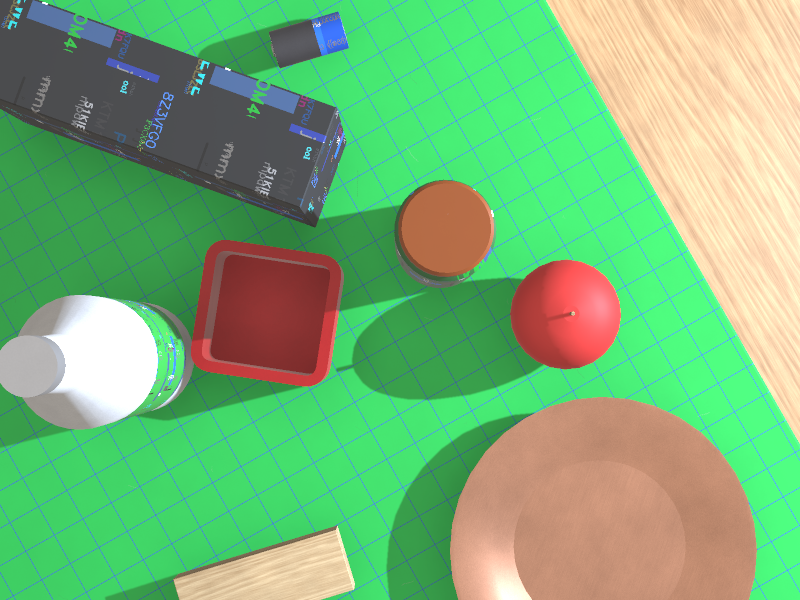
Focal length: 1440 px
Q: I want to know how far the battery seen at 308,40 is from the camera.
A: 38.4 inches
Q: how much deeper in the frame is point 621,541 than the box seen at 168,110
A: 5.6 inches
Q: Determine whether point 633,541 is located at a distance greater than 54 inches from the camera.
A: No
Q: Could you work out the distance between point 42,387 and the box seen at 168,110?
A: 8.7 inches
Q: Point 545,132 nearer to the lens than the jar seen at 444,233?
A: No
